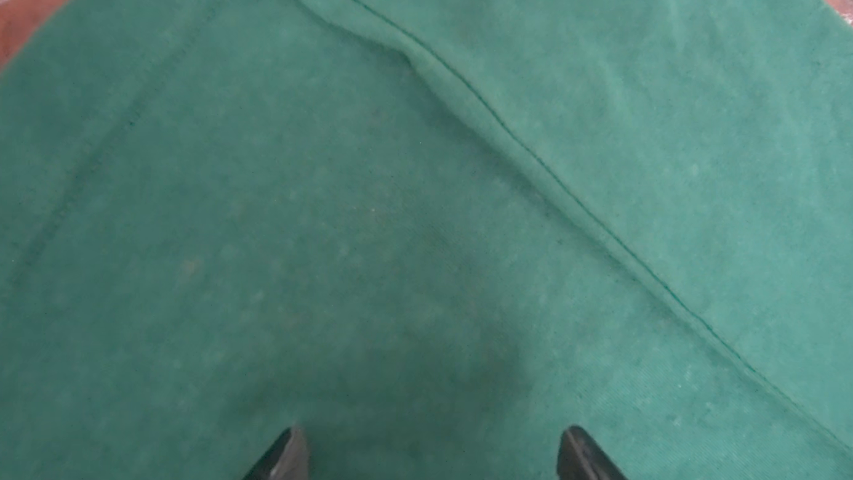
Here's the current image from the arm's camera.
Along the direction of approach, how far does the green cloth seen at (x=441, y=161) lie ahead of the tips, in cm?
4.0 cm

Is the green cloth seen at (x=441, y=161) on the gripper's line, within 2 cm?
no

